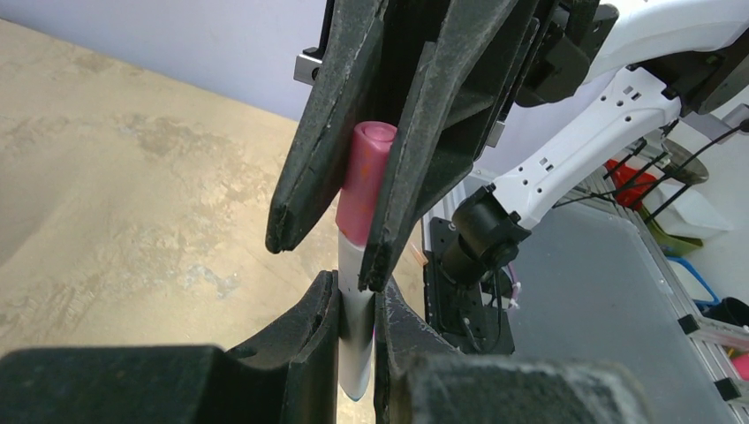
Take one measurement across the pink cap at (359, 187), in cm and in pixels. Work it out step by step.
True size ≈ 3.1 cm
Opposite edges: (346, 238), (377, 122)
Size in pixels = √((377 - 346)² + (238 - 122)²) = 120 px
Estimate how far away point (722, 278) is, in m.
2.185
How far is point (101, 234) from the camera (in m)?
0.407
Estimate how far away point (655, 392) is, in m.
0.554
